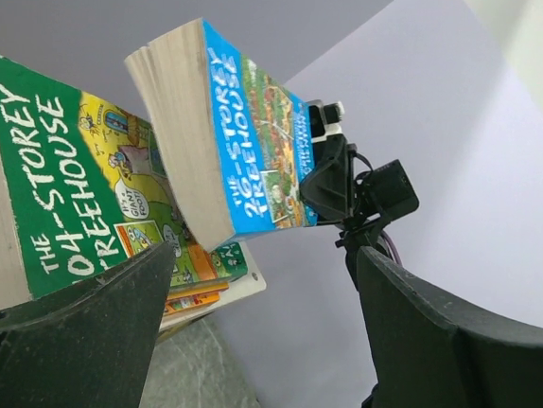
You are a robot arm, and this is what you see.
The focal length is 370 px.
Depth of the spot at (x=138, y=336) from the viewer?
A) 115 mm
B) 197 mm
A
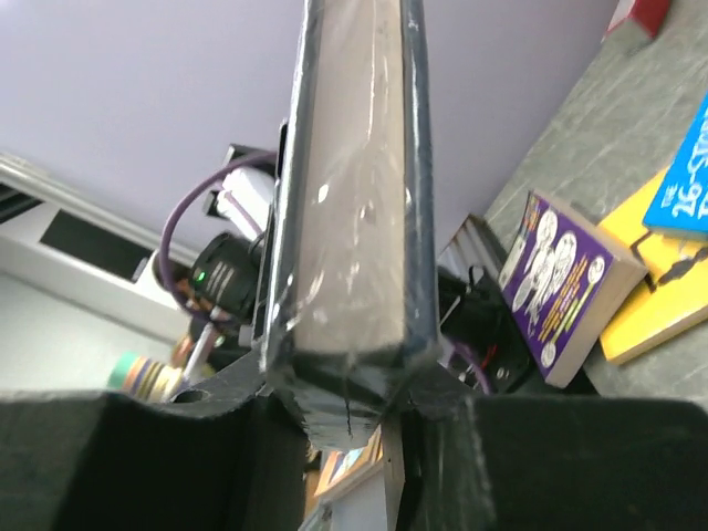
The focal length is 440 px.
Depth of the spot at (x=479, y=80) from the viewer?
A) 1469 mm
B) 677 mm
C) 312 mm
B
